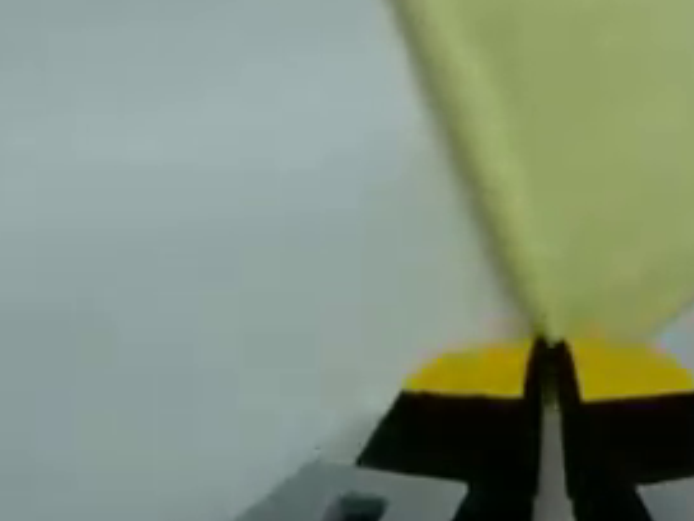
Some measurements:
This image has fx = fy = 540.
measured depth of the point at (263,430): 4.3 inches
distance from the point at (585,52) to the point at (692,296): 3.6 inches
lens-to-point at (585,52) distance: 6.1 inches
which farther the point at (476,191) vs the point at (603,13): The point at (603,13)
